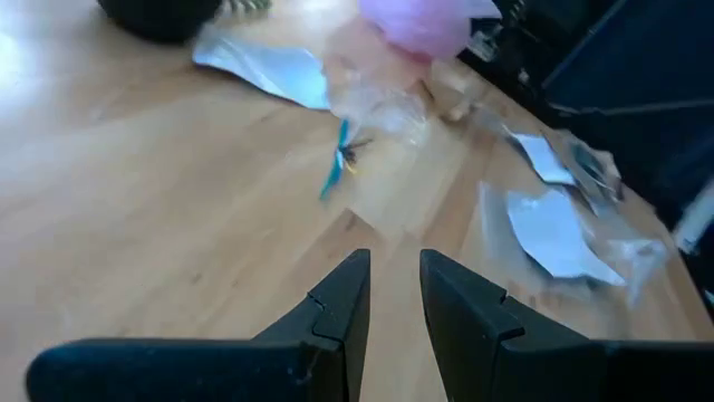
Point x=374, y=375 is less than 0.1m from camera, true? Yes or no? no
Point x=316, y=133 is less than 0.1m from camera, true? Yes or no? no
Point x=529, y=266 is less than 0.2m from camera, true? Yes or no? no
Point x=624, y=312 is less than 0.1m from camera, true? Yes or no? no
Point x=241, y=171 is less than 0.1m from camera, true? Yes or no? no
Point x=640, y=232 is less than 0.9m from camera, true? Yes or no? yes
